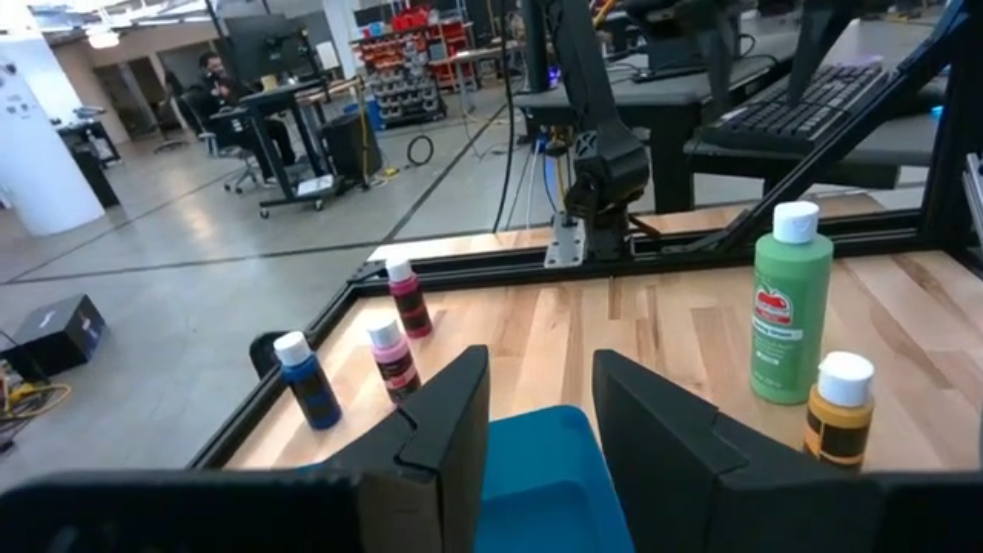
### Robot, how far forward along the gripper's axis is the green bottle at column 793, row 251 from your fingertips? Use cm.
23.7 cm or so.

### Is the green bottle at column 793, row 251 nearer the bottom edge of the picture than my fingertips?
No.

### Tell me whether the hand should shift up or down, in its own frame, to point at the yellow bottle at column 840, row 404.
The gripper should go down.

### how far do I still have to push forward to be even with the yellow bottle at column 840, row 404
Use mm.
About 157 mm, forward only.

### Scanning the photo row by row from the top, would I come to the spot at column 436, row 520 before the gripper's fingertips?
No.

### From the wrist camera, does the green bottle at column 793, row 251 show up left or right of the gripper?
Should be right.

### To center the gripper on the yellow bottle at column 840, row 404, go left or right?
For the yellow bottle at column 840, row 404, it's right.

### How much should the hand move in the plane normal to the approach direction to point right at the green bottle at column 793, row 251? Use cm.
Shift 19.7 cm right and 4.3 cm down.

